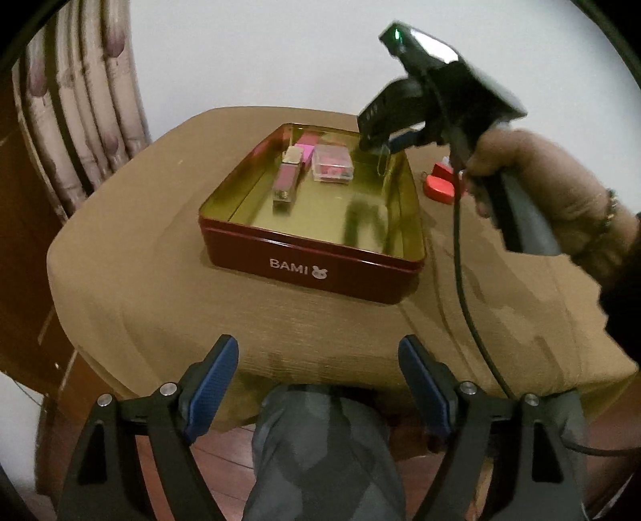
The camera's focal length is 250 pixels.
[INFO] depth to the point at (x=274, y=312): 191 mm.
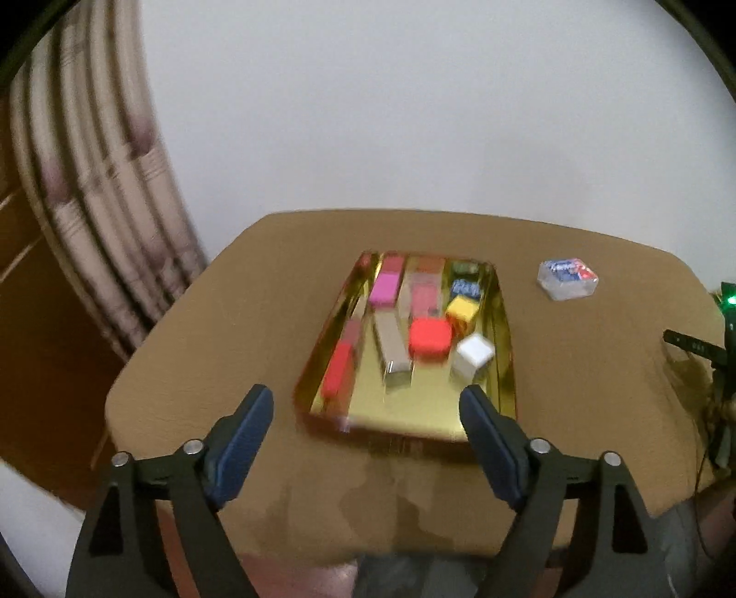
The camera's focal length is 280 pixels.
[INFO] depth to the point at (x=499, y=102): 380 mm.
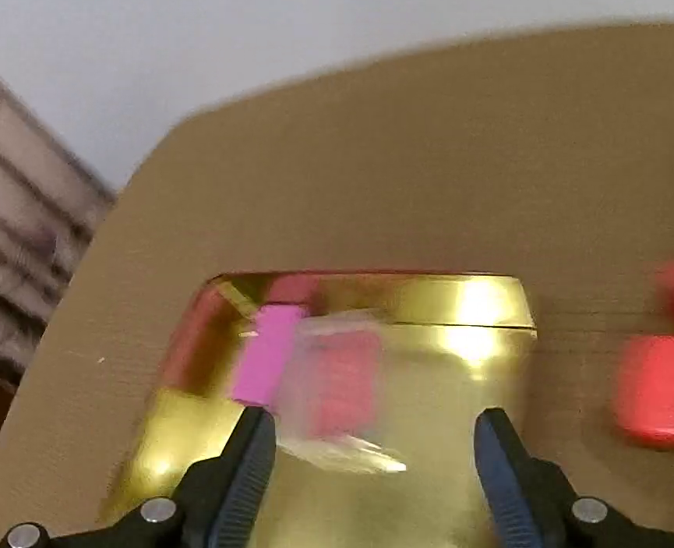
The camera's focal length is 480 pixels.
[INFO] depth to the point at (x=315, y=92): 476 mm.
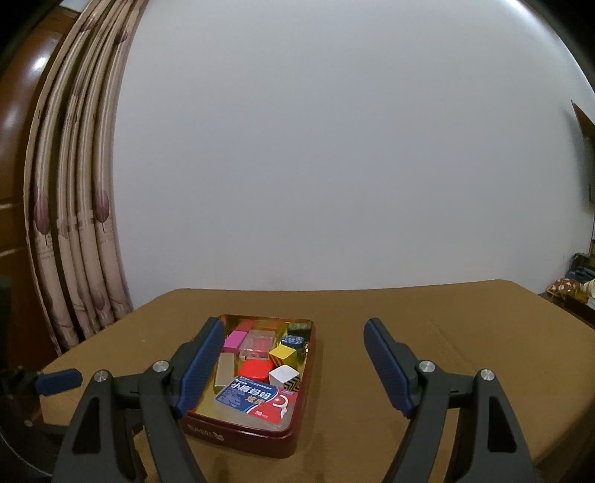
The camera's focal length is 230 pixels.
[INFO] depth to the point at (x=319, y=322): 472 mm.
